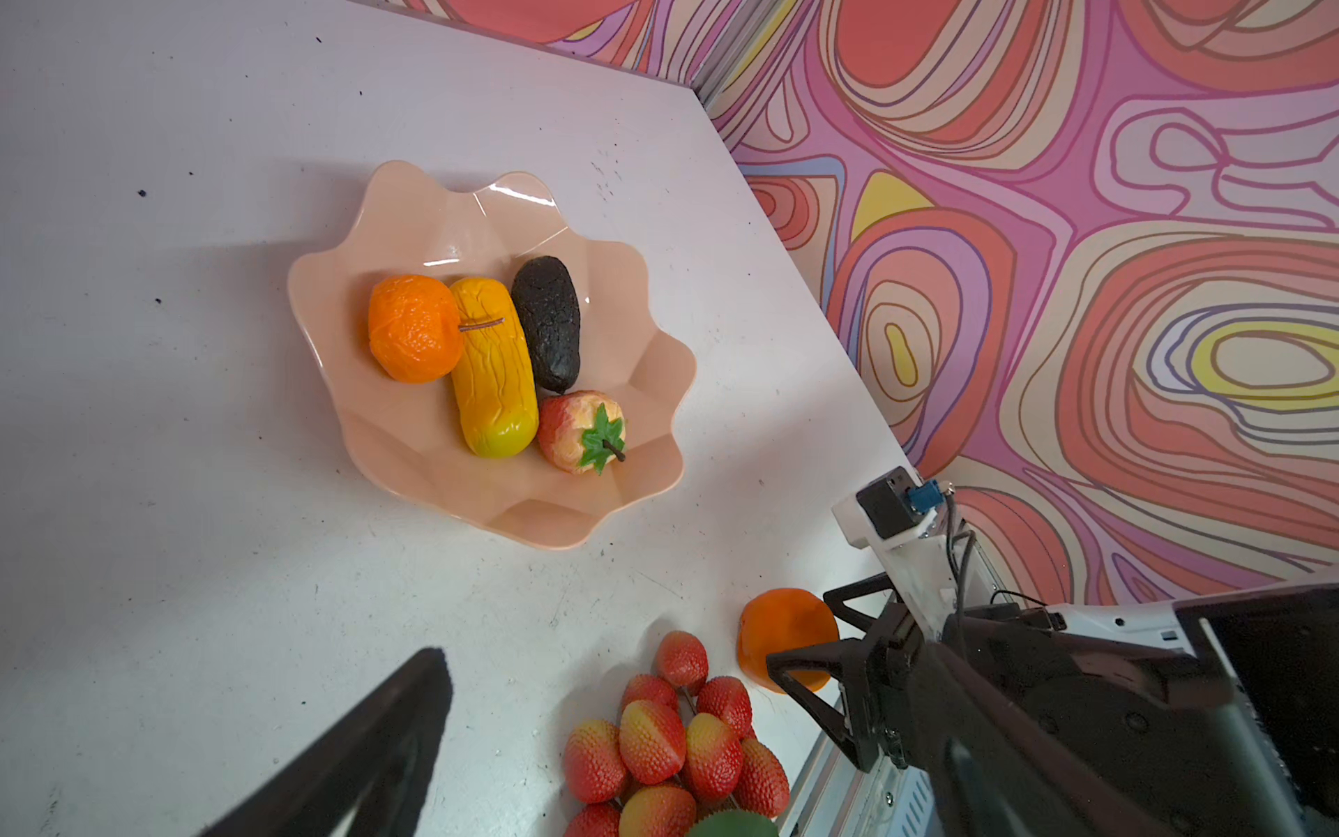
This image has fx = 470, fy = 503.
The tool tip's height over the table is 0.22 m.
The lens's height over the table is 0.30 m.
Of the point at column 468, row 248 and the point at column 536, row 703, the point at column 468, row 248 is higher.
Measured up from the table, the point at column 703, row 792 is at 0.06 m.
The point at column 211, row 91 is 0.00 m above the table.
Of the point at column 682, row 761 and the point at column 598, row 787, the point at column 598, row 787 is lower.
